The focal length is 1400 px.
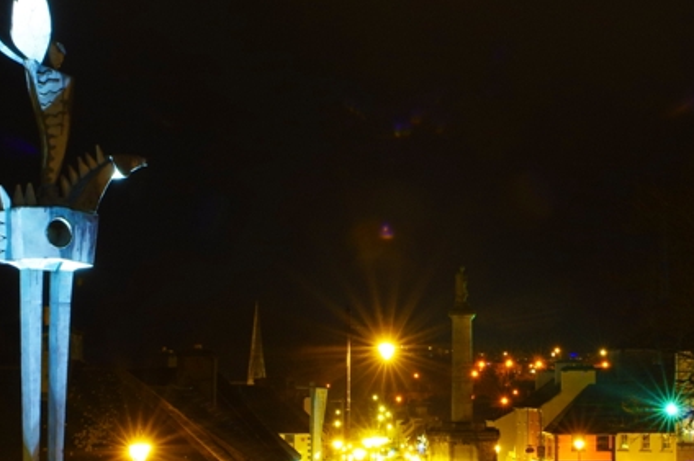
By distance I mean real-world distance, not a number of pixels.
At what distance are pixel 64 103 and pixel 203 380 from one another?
35.9m

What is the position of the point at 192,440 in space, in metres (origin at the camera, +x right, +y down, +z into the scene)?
(-3.58, 4.88, 32.28)

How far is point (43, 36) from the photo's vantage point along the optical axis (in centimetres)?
1265

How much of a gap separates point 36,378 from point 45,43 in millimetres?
2985

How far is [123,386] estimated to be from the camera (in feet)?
114

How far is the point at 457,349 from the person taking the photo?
217 ft

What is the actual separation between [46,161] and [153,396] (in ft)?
73.0

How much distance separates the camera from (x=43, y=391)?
12738 mm

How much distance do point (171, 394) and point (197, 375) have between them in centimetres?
870

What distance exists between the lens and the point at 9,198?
489 inches

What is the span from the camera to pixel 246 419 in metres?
46.9

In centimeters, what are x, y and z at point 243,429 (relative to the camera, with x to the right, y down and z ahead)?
(-320, 613, 4291)

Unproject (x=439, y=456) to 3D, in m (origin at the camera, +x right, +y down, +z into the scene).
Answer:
(4.30, 10.54, 64.43)

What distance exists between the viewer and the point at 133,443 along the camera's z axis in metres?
28.0

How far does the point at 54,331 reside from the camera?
12511mm

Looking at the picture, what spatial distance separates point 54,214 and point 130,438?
1993cm

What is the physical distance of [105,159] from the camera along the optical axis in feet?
41.7

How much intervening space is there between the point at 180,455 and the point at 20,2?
2072 cm
